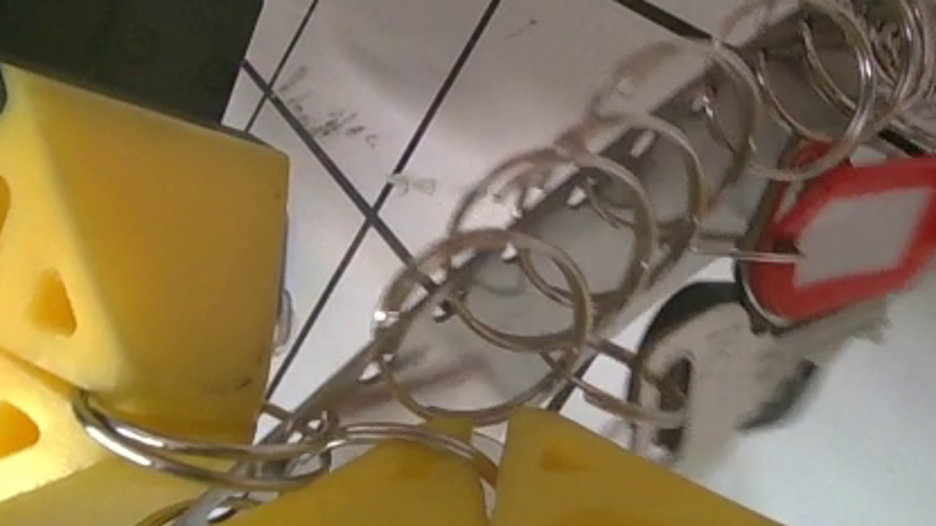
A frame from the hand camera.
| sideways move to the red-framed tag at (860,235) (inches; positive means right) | 2.5 |
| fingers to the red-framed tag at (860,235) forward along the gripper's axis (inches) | 2.3 |
